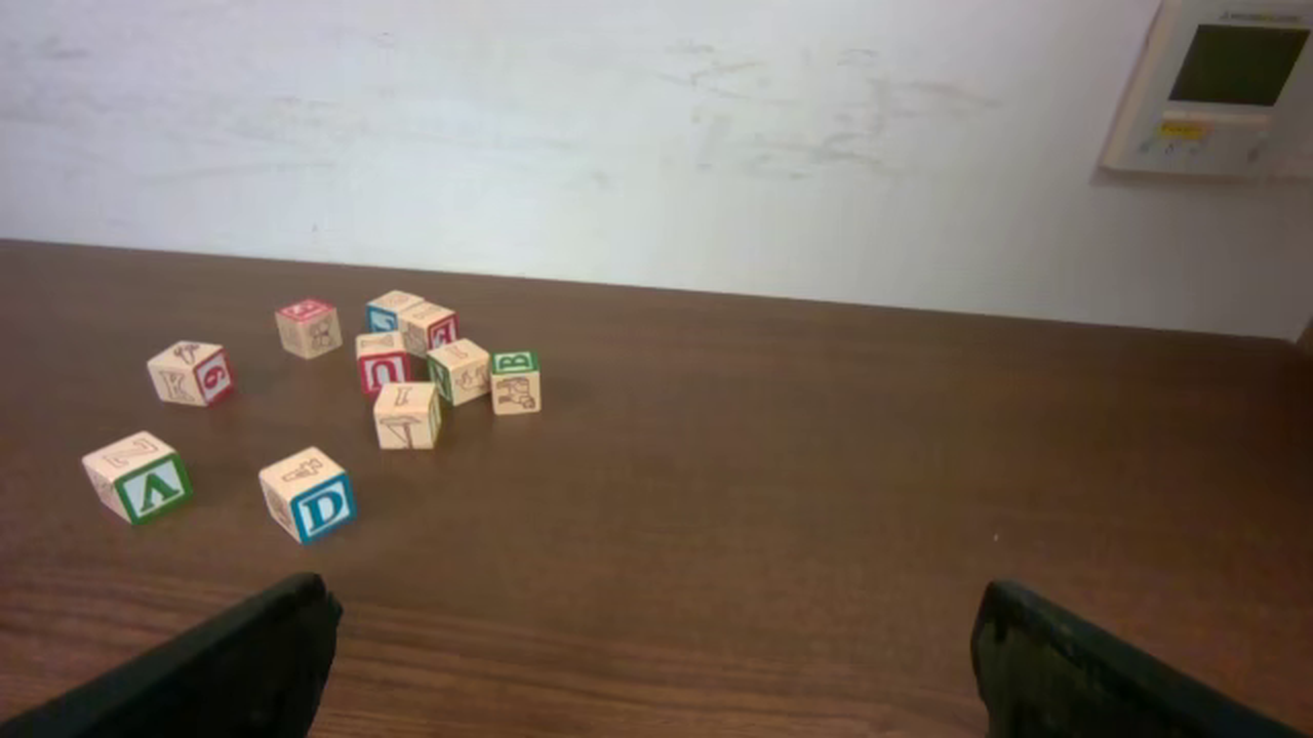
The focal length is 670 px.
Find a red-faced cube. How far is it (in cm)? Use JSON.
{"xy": [189, 367], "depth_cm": 40.5}
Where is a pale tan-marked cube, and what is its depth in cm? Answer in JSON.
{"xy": [407, 417], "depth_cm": 38.1}
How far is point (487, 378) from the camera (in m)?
0.443
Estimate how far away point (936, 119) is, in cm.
54.0
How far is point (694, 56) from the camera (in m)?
0.529
